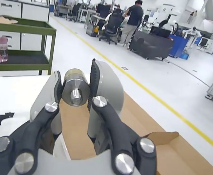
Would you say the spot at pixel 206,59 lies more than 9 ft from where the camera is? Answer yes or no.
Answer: yes
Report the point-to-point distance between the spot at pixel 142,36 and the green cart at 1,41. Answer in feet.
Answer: 10.7 ft
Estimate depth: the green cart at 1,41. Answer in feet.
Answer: 3.0 ft
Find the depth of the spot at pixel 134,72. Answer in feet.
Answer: 8.4 ft
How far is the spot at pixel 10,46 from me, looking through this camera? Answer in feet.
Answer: 5.3 ft
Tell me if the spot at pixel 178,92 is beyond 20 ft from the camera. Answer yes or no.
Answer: no
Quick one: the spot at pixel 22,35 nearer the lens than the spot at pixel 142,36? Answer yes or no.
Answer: yes
